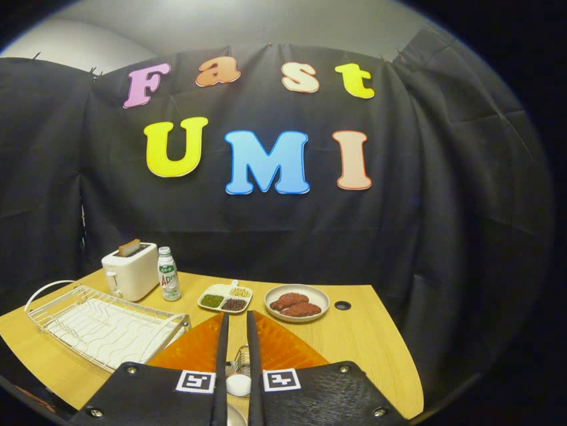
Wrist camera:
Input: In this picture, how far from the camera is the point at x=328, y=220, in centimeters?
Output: 93.6 cm
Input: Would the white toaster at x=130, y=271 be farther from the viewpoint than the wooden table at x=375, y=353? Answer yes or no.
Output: yes
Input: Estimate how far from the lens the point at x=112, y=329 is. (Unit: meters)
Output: 0.352 m
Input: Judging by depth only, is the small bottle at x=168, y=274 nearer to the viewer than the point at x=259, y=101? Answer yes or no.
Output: yes
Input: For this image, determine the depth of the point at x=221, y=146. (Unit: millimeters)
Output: 852 mm
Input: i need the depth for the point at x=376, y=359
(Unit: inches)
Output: 14.4 in
